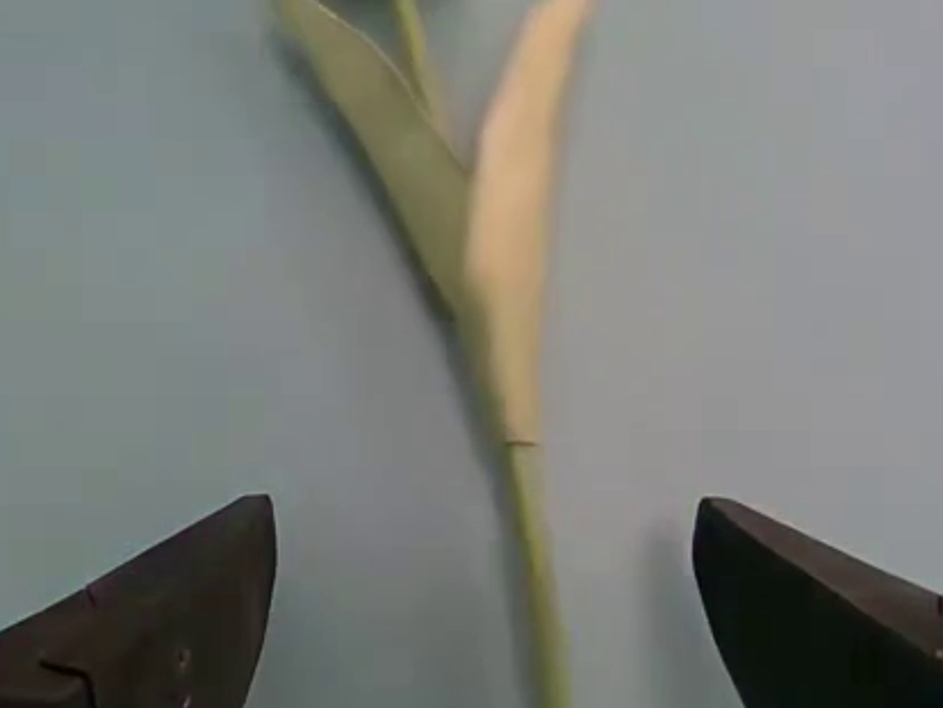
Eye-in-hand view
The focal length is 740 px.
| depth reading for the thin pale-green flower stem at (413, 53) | 6 inches |
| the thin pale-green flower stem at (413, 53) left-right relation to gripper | left |
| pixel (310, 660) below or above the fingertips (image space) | below |
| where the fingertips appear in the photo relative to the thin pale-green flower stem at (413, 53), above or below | below |
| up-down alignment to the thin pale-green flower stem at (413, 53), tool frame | 3 inches up |
